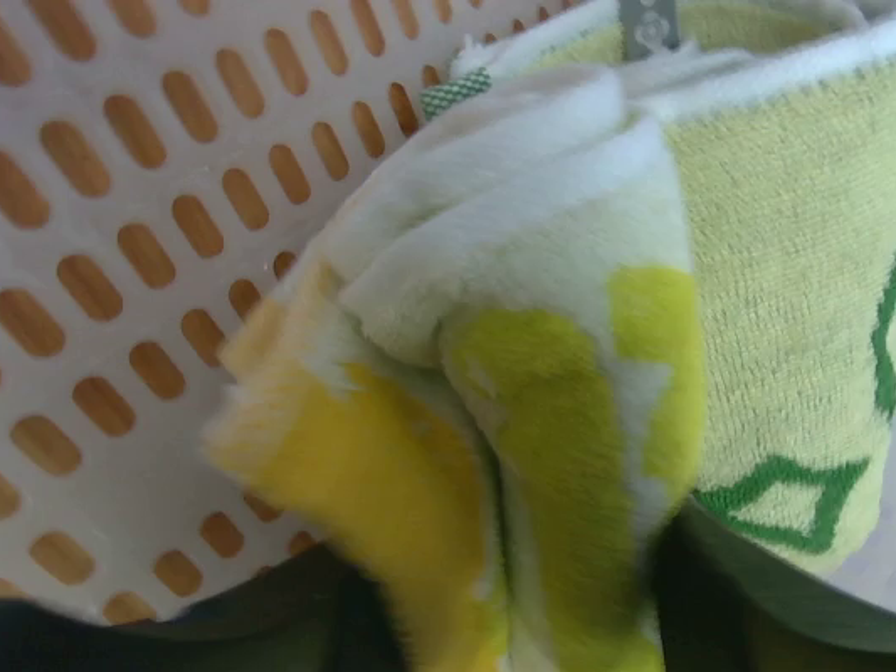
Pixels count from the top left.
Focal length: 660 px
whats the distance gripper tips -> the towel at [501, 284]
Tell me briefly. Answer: Measured at the fingertips, my distance to the towel at [501, 284] is 79 millimeters.
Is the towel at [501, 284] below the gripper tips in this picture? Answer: No.
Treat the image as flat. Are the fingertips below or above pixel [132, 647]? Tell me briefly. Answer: The fingertips appear above pixel [132, 647] in the image.
